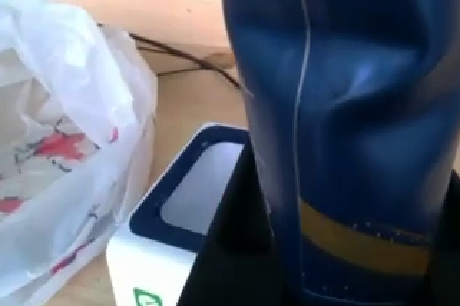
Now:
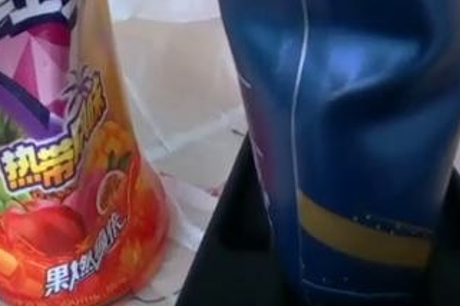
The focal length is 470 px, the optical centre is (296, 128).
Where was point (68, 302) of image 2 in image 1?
out of view
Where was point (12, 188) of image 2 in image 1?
out of view
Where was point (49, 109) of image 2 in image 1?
out of view
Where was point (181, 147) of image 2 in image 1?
out of view
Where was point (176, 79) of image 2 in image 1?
out of view
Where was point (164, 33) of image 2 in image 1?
out of view
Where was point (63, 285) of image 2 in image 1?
out of view
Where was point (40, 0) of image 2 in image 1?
out of view
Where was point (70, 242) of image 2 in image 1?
out of view
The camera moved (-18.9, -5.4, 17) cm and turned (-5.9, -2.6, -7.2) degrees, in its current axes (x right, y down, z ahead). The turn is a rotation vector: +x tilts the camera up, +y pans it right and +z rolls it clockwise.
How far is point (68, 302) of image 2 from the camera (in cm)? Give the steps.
In image 1: out of view, so can't triangulate
Depth by eye ~ 15.2 cm
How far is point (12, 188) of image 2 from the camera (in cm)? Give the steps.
In image 1: out of view, so can't triangulate
Depth by eye ~ 12.7 cm
